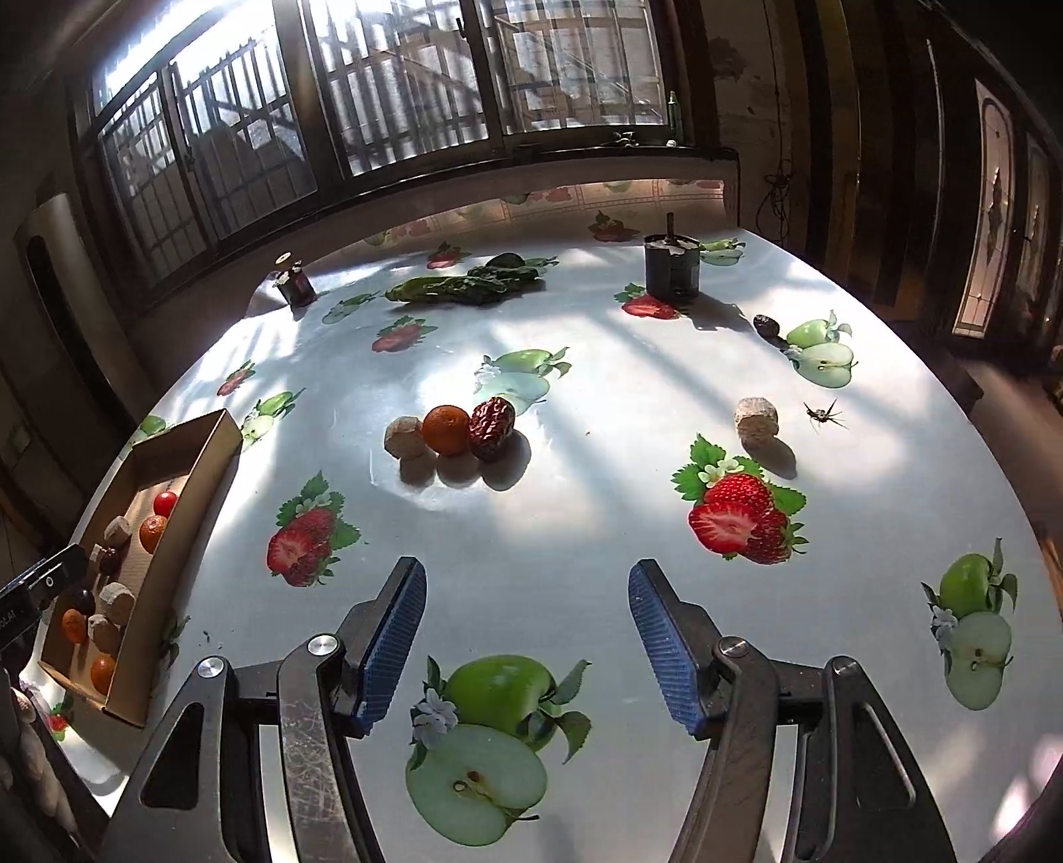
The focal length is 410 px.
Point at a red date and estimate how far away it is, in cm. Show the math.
Position in the image: (492, 419)
Endpoints: (470, 415), (508, 438)
Span in pixels = sqrt((508 - 470)^2 + (438 - 415)^2) = 44 px
Real span: about 2.9 cm
Distance = focal length * real span / span in pixels = 410 * 2.9 / 44 = 27.0 cm
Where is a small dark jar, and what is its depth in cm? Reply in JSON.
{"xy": [296, 284], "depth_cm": 60.8}
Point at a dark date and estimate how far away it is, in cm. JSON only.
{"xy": [766, 326], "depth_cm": 30.6}
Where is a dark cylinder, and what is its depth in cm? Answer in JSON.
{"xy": [672, 267], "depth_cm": 35.3}
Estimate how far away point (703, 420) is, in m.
0.25
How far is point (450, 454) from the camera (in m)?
0.26
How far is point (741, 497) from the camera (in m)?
0.21
